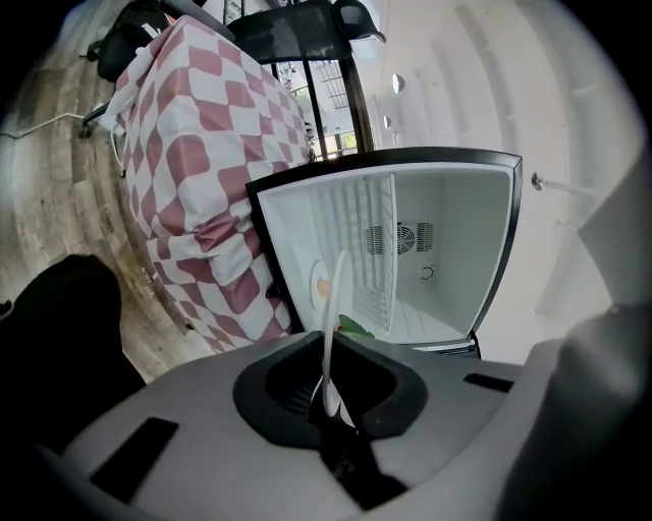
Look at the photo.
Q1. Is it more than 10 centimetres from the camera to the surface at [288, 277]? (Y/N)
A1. Y.

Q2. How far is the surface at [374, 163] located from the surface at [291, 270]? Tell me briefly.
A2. My estimate is 25.2 centimetres.

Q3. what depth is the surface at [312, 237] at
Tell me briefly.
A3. Roughly 44.2 centimetres.

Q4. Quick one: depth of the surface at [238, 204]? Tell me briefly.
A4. Somewhere near 24.8 centimetres.

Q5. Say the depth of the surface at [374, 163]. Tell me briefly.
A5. 18.0 centimetres or so.

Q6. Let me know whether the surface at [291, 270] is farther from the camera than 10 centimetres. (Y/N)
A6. Y.

